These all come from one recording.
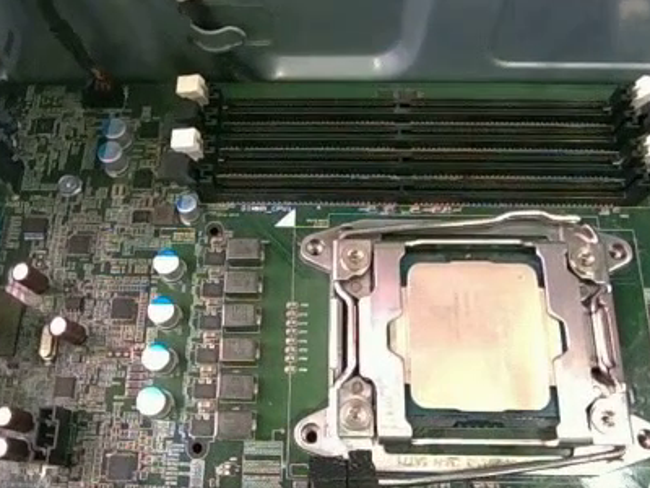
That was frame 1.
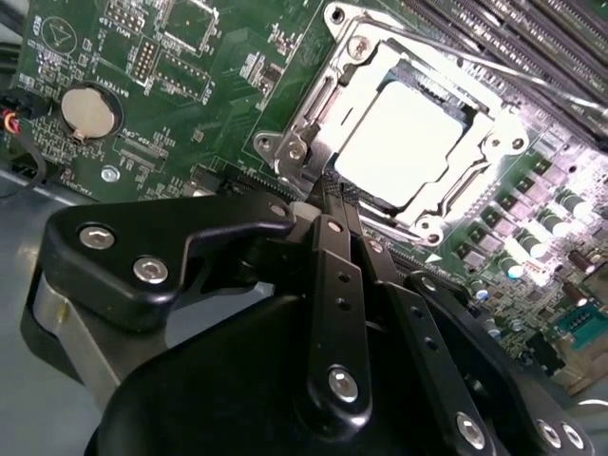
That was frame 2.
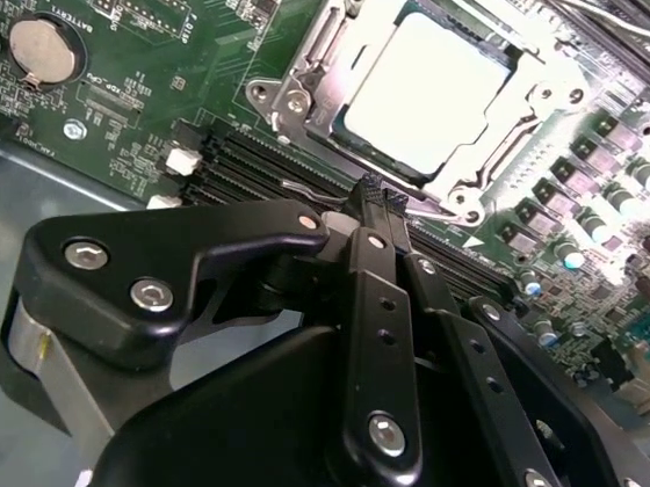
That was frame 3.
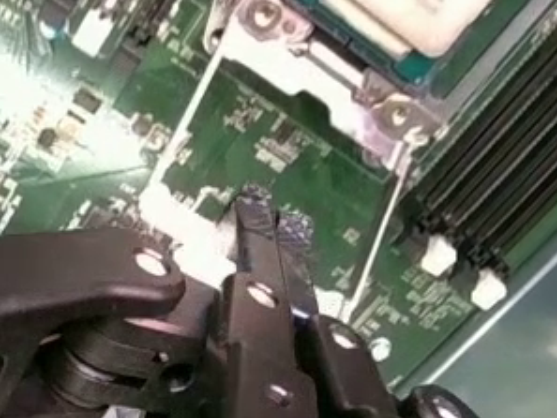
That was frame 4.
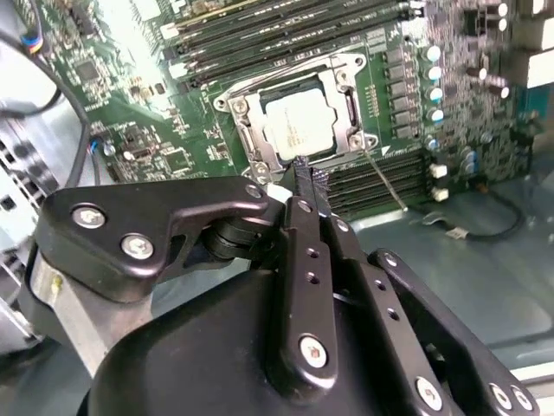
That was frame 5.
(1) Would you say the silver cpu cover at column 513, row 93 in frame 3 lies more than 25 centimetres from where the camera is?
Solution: No.
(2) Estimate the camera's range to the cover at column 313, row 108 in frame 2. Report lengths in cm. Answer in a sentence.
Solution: I'd estimate 14.7 centimetres.
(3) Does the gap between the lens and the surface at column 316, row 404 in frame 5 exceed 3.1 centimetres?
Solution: Yes.
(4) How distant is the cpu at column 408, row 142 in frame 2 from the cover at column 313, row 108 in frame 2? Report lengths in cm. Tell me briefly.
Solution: ~4.1 centimetres
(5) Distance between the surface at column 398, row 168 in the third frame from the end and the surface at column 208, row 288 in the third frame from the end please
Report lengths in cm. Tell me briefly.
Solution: approx 9.5 centimetres
